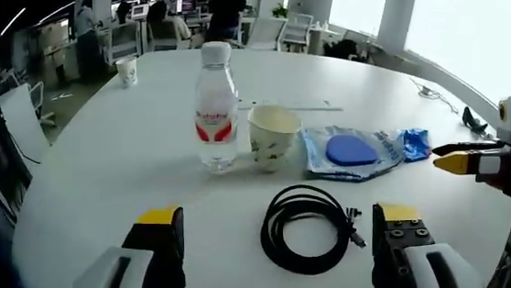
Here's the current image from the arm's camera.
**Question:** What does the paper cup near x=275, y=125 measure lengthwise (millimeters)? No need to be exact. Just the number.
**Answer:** 96

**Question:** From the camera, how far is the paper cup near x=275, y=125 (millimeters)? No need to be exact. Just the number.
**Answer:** 285

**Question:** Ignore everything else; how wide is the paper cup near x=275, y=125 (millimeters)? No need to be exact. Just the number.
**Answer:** 58

